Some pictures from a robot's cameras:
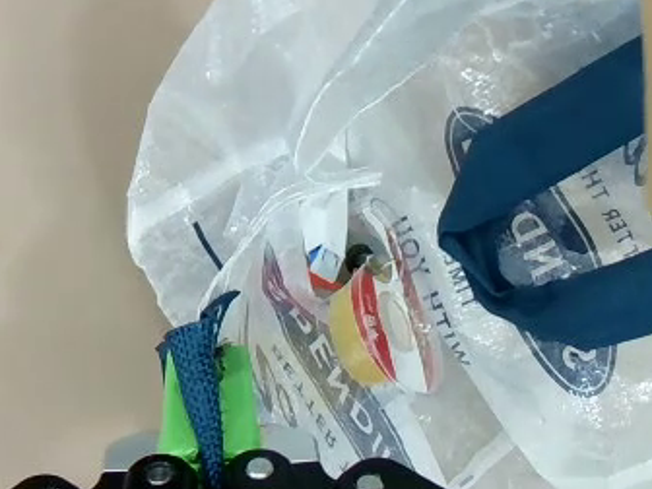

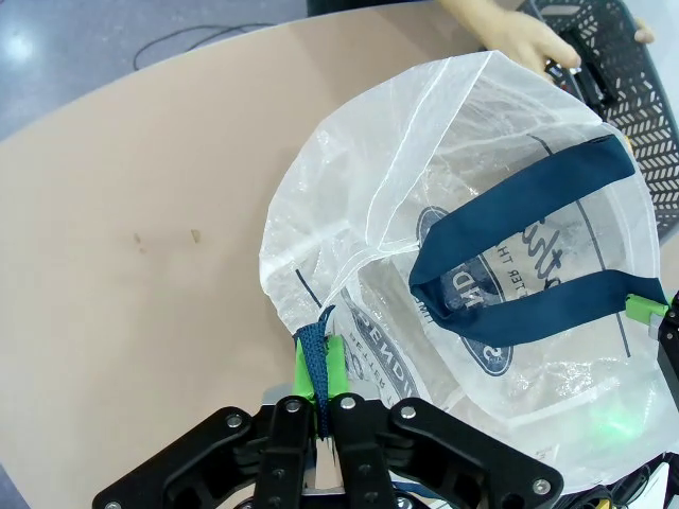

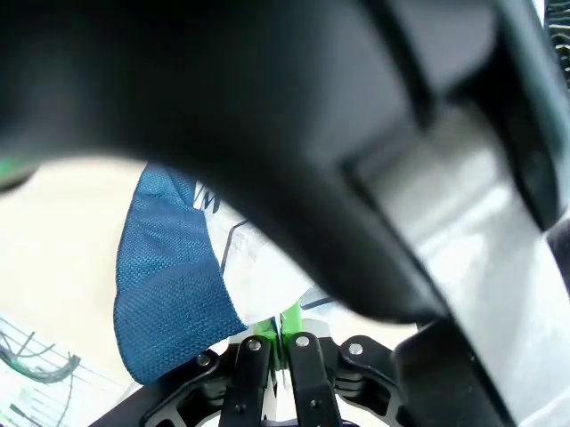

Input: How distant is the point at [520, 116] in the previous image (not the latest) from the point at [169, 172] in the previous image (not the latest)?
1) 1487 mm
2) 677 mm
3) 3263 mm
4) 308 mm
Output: 4) 308 mm
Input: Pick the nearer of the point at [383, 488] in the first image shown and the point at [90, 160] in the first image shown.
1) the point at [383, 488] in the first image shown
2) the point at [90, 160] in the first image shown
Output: 1) the point at [383, 488] in the first image shown
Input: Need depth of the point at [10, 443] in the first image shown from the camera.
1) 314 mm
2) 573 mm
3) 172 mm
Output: 1) 314 mm
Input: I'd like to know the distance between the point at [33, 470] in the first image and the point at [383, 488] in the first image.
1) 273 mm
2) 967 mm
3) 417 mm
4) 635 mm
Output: 1) 273 mm
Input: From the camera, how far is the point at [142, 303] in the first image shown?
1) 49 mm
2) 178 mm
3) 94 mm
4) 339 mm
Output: 4) 339 mm
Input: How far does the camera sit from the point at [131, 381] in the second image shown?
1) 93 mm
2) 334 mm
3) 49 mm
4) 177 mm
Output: 2) 334 mm
